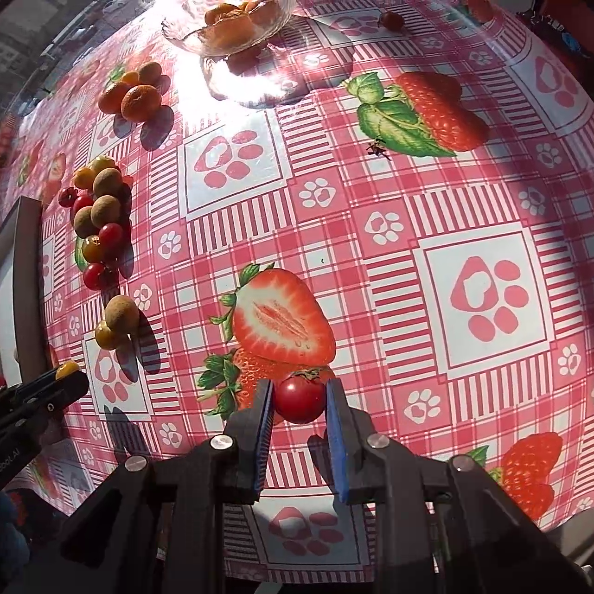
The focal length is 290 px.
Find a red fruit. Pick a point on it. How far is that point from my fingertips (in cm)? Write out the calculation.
Where the fingertips would meet: pixel (300, 394), depth: about 12.9 cm
Red fruit: pixel (280, 323), depth: about 14.6 cm
Forward = object depth - fingertip depth = 14.6 - 12.9 = 1.7 cm
Right of the fingertips: about -1.0 cm
Down from the fingertips: about -3.3 cm
Total distance = sqrt(forward^2 + right^2 + down^2) = sqrt(1.7^2 + (-1.0)^2 + (-3.3)^2) = 3.8 cm
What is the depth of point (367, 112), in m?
0.135
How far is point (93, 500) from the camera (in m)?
0.047
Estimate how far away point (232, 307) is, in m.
0.152
